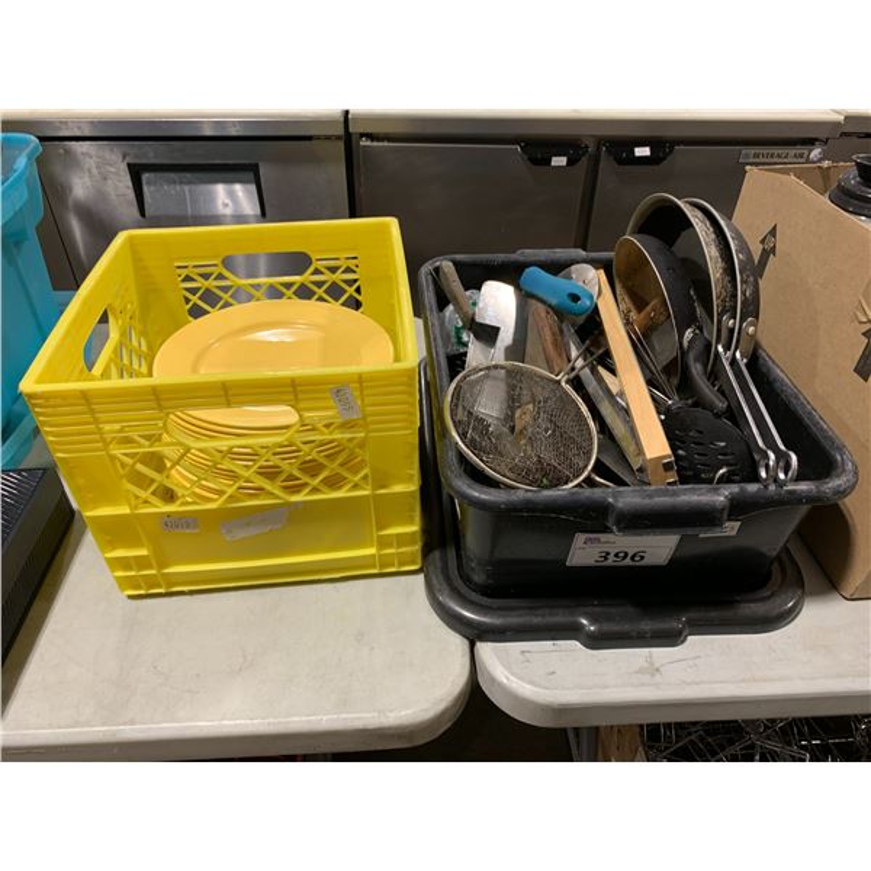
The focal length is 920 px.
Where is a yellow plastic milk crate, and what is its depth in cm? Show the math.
Location: (327, 407)
Edge pixels: (45, 343), (417, 482)
Span in the image = √((417 - 45)² + (482 - 343)²) = 397 px
True span ≈ 37.7 cm
Depth = focal length · true span / span in the image = 920 · 37.7 / 397 = 87.4 cm
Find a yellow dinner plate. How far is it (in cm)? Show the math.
Location: (272, 349)
Edge pixels: (153, 369), (385, 331)
Span in the image = √((385 - 153)² + (369 - 331)²) = 235 px
True span ≈ 24.7 cm
Depth = focal length · true span / span in the image = 920 · 24.7 / 235 = 96.7 cm
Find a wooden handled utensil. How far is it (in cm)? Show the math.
Location: (635, 391)
Edge pixels: (600, 269), (667, 484)
Span in the image = √((667 - 600)² + (484 - 269)²) = 225 px
True span ≈ 21.6 cm
Depth = focal length · true span / span in the image = 920 · 21.6 / 225 = 88.3 cm
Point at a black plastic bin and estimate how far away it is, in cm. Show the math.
Location: (649, 516)
Edge pixels: (436, 437), (841, 498)
Span in the image = √((841 - 436)² + (498 - 437)²) = 410 px
True span ≈ 37.5 cm
Depth = focal length · true span / span in the image = 920 · 37.5 / 410 = 84.1 cm
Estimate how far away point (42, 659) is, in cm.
86.1
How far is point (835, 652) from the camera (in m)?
0.884
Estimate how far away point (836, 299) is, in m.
0.903
